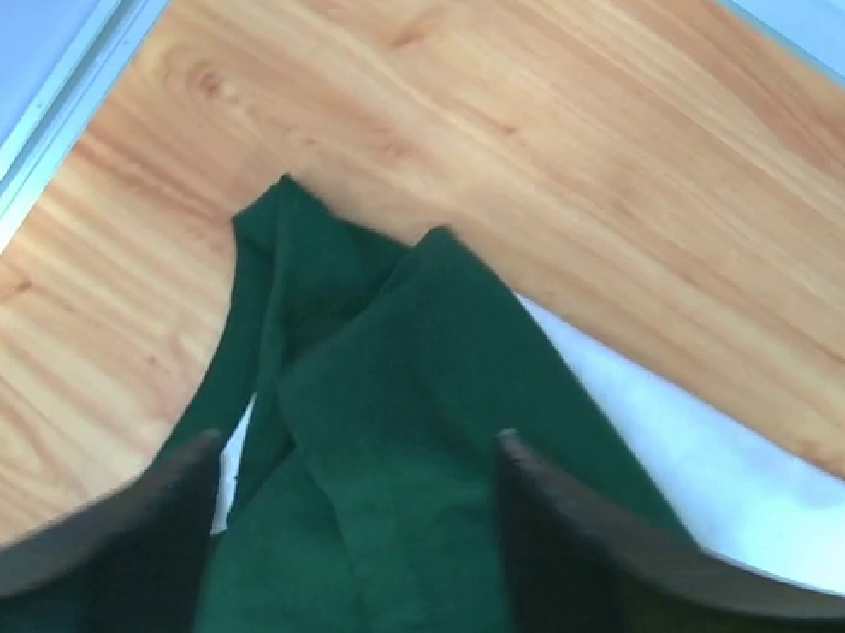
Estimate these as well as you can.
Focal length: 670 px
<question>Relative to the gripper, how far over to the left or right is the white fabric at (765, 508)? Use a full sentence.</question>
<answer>The off-center distance of the white fabric at (765, 508) from the gripper centerline is 6.7 inches to the right.</answer>
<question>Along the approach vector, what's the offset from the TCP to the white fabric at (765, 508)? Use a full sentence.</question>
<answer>The approach-axis offset between the TCP and the white fabric at (765, 508) is 2.2 inches.</answer>
